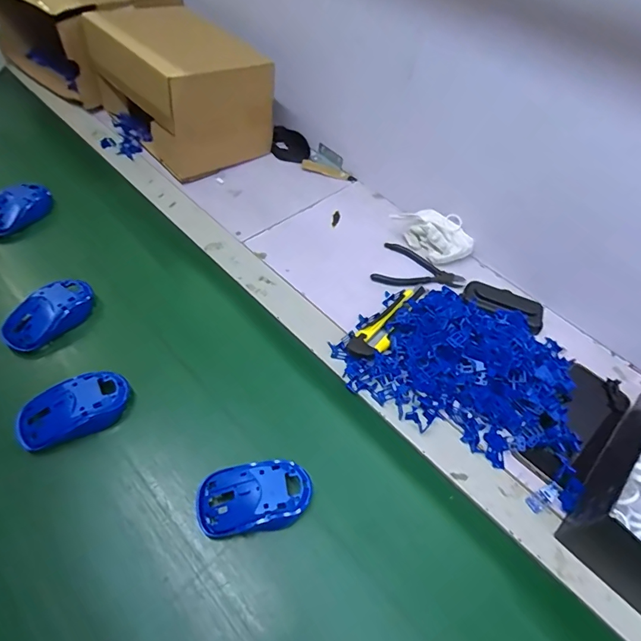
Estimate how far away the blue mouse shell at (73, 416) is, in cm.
44.9
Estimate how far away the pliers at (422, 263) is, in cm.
62.5
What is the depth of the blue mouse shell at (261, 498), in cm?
41.0
